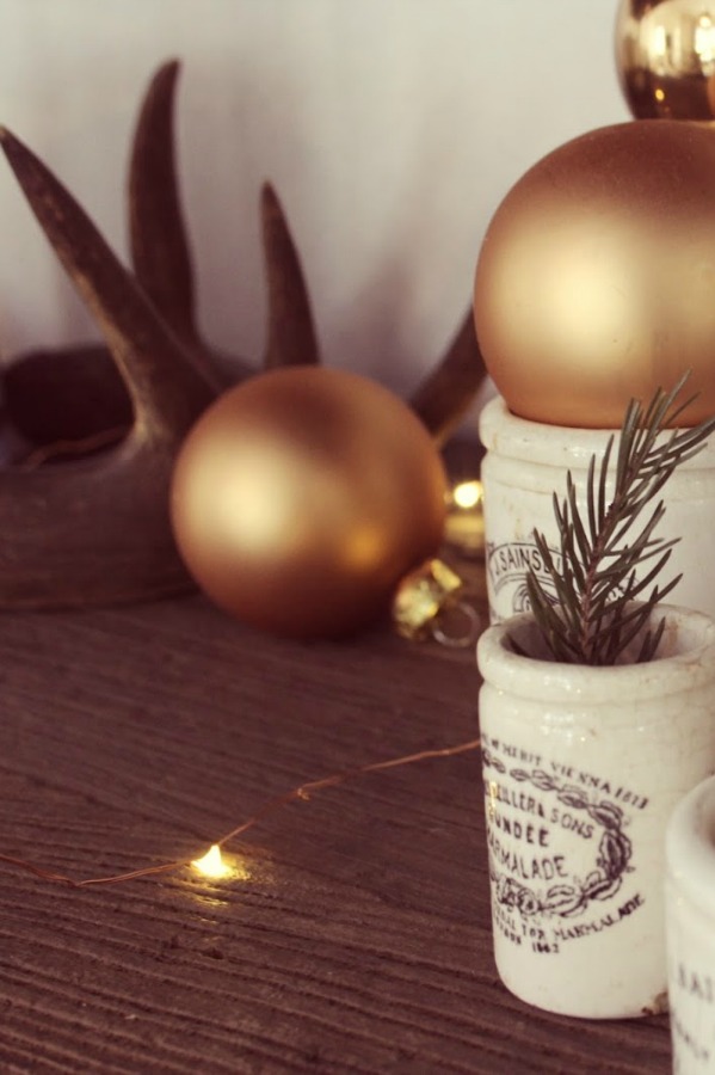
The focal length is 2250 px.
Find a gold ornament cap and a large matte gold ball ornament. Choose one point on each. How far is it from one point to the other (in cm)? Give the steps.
Gold ornament cap: pixel (432, 606), depth ≈ 66.1 cm
Large matte gold ball ornament: pixel (308, 501), depth ≈ 64.6 cm
Difference in the image plane ≈ 4.7 cm
Depth difference = 66.1 - 64.6 = 1.5 cm
Distance = sqrt(difference in the image plane^2 + depth difference^2) = sqrt(4.7^2 + 1.5^2) = 4.9 cm
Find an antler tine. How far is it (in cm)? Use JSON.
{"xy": [167, 225], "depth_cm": 78.1}
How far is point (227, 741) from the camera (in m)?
0.614
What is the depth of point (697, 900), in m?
0.433
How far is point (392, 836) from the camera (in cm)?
55.6
